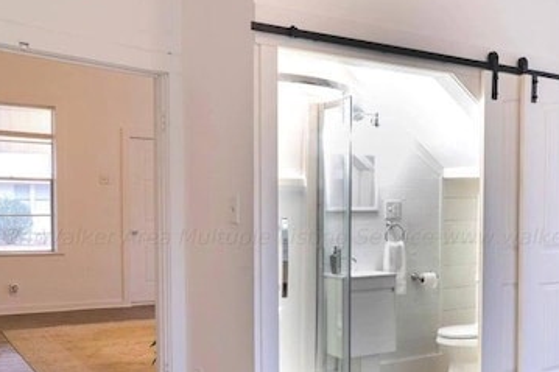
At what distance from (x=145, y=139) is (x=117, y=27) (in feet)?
16.4

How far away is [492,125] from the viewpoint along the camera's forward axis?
3.66 metres

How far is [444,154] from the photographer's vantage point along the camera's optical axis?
4599 millimetres

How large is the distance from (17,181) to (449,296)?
17.5 ft

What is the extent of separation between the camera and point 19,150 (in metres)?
7.96

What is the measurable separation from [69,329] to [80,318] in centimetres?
71

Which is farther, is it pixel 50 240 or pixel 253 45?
pixel 50 240

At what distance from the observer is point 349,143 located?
3.94 m

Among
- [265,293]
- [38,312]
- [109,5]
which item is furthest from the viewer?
[38,312]

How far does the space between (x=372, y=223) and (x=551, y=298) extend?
125 centimetres

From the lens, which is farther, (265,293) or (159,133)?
(159,133)

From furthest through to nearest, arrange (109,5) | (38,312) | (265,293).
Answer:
(38,312) > (109,5) > (265,293)

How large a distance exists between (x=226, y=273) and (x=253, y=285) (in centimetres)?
30

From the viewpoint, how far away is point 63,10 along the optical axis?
3453mm

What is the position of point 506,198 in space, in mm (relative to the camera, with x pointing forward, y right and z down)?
(3710, 1304, 68)

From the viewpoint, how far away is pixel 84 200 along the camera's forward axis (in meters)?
8.13

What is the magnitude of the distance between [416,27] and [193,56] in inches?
46.2

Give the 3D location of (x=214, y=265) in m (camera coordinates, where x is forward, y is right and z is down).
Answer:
(3.42, -0.33, 0.41)

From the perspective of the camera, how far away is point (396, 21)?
3425 mm

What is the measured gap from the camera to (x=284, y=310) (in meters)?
3.65

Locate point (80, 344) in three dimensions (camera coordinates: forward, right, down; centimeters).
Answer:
(595, -172, 139)

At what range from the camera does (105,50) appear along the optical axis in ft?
11.6

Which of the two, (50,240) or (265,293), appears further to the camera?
(50,240)
